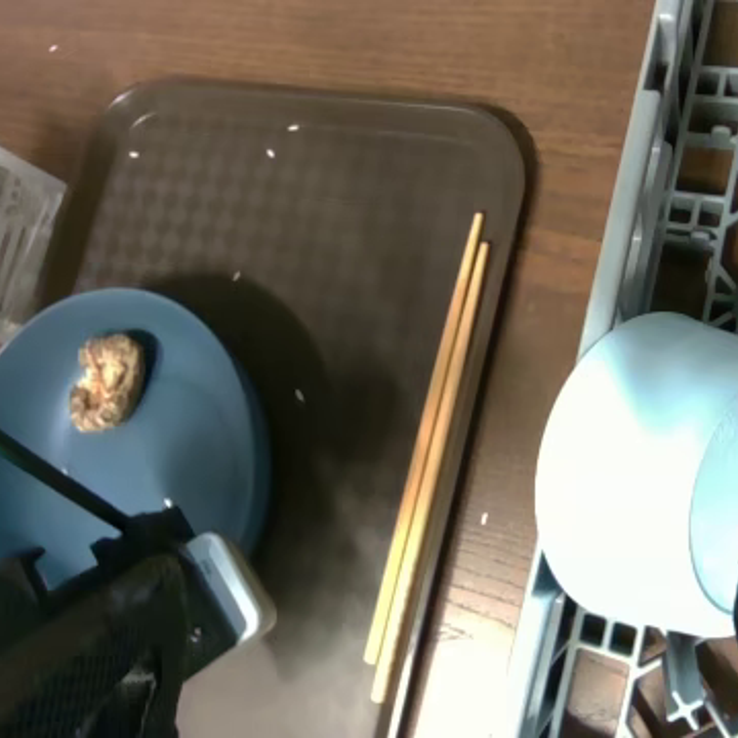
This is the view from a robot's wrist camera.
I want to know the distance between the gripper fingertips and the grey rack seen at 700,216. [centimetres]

27.7 centimeters

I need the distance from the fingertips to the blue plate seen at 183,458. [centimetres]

32.7 centimeters

